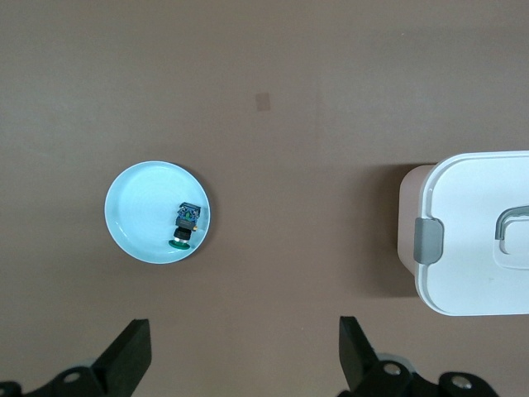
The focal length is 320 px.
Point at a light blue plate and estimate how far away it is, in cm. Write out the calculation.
Position in the image: (145, 196)
Edge pixels: (105, 212), (209, 212)
Size in the image = 209 - 105 = 104 px
Real size ~ 18.4 cm
Depth = focal length * real size / size in the image = 320 * 18.4 / 104 = 56.6 cm
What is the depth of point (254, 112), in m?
0.556
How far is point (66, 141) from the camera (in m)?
0.557
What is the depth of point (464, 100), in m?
0.559
